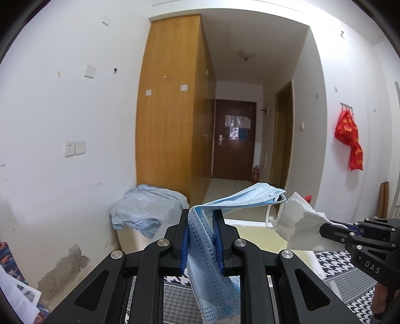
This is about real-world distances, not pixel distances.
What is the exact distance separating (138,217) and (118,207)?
229 millimetres

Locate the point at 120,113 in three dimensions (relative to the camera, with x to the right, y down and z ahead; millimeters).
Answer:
(-696, -514, 1128)

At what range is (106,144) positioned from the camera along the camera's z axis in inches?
39.98

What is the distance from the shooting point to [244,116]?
3552mm

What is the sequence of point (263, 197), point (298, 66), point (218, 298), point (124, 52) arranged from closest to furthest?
1. point (218, 298)
2. point (263, 197)
3. point (124, 52)
4. point (298, 66)

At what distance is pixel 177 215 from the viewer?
1.265 metres

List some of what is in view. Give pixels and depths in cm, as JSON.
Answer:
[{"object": "light blue face mask", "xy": [239, 196], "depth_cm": 13.7}, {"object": "wooden wardrobe", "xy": [169, 104], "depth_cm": 130.6}, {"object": "white mask", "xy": [305, 224], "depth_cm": 14.0}]

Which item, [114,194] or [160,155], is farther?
[160,155]

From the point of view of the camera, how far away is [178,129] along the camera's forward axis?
1.349 meters

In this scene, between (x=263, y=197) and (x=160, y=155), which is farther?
(x=160, y=155)

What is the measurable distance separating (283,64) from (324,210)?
2.336 metres

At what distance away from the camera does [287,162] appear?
81.00 inches

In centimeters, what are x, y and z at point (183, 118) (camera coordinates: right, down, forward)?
(-15.8, -49.7, 131.9)

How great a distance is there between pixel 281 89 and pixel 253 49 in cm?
84.5

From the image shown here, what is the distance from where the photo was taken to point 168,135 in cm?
137.5

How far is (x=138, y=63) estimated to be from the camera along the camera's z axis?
45.93 inches

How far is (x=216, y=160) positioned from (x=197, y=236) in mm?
3836

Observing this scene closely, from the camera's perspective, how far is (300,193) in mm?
1553
